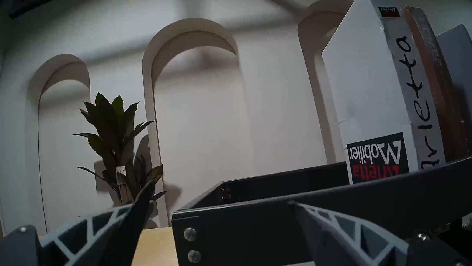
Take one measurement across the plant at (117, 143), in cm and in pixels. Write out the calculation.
True size ≈ 68.5 cm
Edges: (83, 115), (160, 178)
Size in the image = sqrt((160 - 83)^2 + (178 - 115)^2) = 99 px
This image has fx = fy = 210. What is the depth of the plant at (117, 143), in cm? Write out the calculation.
Depth = focal length * true size / size in the image = 210 * 68.5 / 99 = 145.3 cm
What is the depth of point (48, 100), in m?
1.925
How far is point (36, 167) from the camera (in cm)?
181.5
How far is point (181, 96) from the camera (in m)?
1.830
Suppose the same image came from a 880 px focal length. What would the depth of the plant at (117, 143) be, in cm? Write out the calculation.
Depth = focal length * true size / size in the image = 880 * 68.5 / 99 = 608.9 cm
